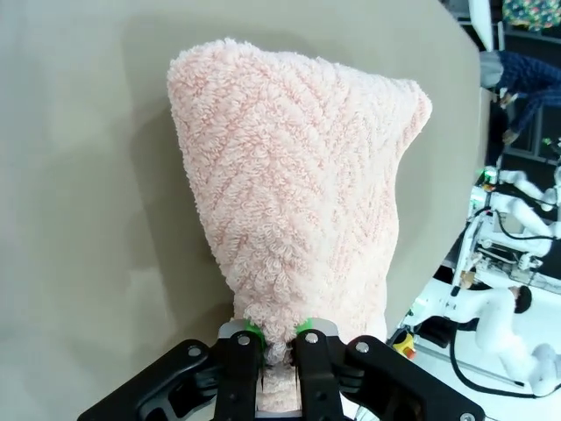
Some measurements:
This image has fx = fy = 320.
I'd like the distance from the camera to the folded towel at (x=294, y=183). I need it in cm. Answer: 11.0 centimetres.
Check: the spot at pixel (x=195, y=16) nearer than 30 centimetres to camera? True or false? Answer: True.
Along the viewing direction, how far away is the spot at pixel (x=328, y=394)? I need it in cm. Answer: 8.0 centimetres.
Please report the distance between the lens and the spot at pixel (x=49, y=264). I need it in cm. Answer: 11.4 centimetres.
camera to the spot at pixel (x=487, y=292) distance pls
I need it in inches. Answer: 34.4 inches.
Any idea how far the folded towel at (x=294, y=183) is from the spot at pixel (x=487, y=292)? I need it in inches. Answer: 41.6 inches.
